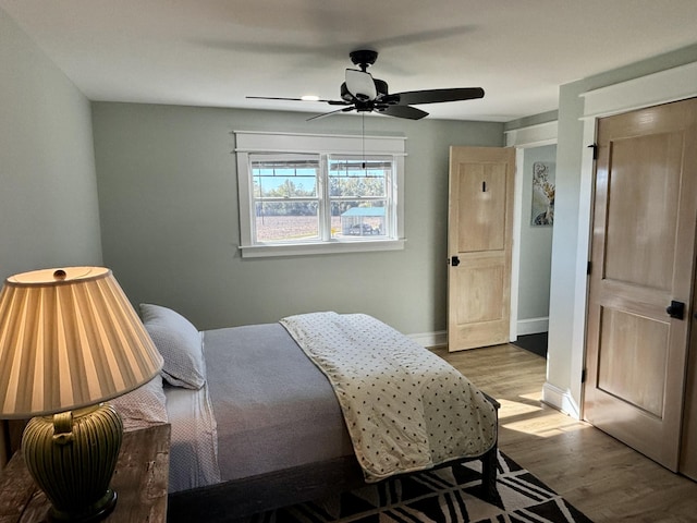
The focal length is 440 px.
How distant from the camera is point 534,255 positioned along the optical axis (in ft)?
16.7

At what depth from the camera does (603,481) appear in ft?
8.18

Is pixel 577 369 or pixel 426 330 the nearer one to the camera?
pixel 577 369

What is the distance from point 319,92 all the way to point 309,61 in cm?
76

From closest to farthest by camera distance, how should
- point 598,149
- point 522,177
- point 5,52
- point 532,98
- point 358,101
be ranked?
point 5,52 < point 358,101 < point 598,149 < point 532,98 < point 522,177

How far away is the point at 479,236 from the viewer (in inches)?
180

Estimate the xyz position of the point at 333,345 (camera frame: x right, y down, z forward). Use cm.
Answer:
(-9, 51, 266)

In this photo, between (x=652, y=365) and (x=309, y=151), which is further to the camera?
(x=309, y=151)

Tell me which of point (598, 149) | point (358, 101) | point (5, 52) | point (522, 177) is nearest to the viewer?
point (5, 52)

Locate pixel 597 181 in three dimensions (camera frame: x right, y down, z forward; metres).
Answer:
(1.64, -0.53, 2.93)

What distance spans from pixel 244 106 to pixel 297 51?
4.94ft

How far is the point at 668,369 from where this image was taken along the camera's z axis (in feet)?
8.38

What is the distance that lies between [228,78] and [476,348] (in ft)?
11.4

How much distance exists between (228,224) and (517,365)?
2.99 m

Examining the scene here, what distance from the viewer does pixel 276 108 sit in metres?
3.86

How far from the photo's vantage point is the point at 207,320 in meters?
3.92

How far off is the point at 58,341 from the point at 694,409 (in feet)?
9.84

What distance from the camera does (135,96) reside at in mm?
3332

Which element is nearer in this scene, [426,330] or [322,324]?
[322,324]

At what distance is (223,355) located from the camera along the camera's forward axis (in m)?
2.63

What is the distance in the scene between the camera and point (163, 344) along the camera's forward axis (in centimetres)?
221

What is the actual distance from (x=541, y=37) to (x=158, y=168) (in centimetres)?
295

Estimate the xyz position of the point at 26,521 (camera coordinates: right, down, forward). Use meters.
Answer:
(-0.89, 0.72, 1.23)
